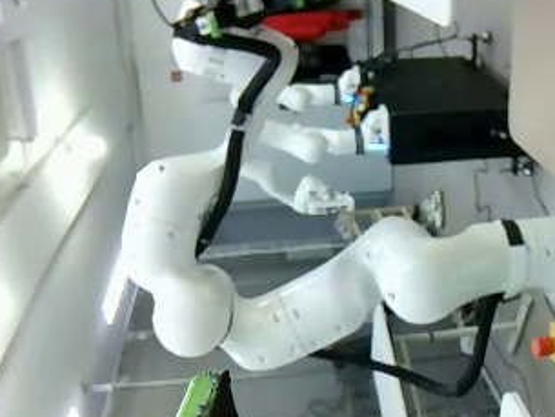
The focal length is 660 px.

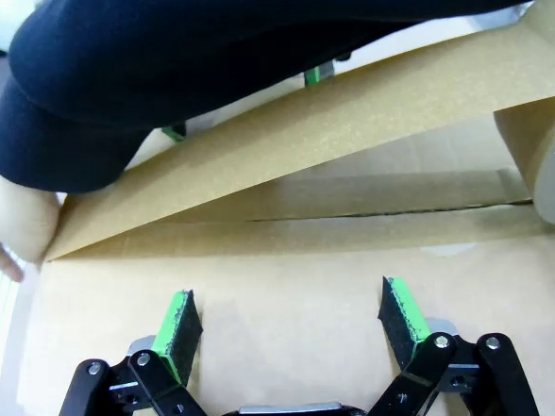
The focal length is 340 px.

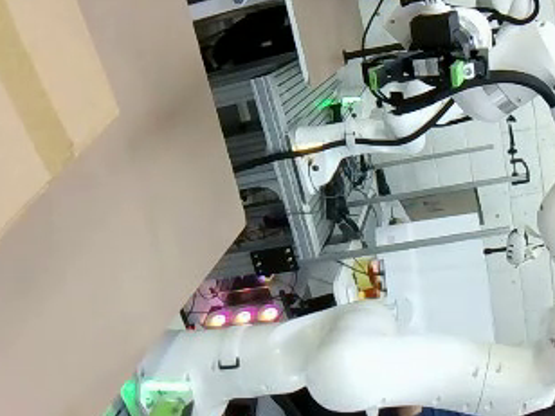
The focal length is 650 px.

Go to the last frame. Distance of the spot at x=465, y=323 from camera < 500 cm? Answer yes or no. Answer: Yes.
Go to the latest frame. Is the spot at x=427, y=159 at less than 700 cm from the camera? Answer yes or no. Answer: Yes.
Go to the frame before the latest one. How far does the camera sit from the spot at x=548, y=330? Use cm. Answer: 11.0
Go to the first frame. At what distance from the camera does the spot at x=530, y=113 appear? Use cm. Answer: 90.7
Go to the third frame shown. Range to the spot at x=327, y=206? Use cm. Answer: 251.2
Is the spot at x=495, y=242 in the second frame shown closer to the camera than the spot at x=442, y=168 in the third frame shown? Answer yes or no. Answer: Yes.
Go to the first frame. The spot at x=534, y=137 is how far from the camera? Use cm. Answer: 90.4
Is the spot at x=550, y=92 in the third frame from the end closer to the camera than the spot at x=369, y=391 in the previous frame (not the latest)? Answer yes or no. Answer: No.
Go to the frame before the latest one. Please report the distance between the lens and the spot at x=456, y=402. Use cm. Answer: 10.3
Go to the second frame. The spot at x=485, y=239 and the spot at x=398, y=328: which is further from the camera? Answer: spot at x=485, y=239
